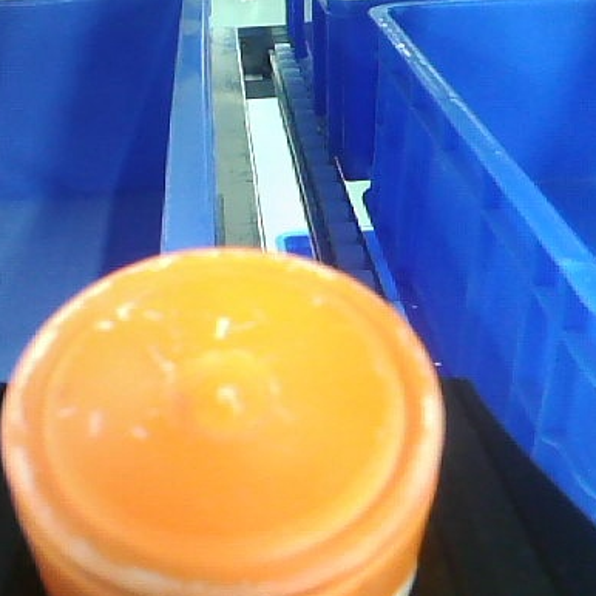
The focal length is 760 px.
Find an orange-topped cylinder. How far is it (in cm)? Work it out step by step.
Pixel: (221, 403)
Endpoints: (2, 432), (443, 432)
Apparent size = 443 − 2 = 441 px
Physical size ≈ 4.7 cm
Depth = focal length × physical size / apparent size = 760 × 4.7 / 441 = 8.1 cm
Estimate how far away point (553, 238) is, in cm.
26.7
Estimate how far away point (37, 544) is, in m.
0.08
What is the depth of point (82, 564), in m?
0.07
